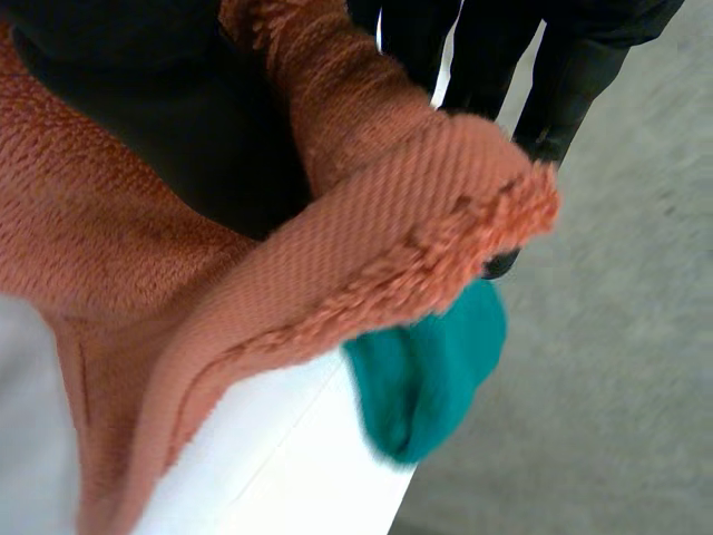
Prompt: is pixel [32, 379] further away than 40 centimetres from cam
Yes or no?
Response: No

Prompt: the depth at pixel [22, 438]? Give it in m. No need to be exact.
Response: 0.16 metres

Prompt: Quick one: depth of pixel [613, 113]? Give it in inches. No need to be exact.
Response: 21 inches

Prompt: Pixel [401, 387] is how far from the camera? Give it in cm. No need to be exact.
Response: 29 centimetres

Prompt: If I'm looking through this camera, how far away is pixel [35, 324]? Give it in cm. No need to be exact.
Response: 17 centimetres

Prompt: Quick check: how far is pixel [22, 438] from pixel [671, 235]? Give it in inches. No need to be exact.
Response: 27 inches

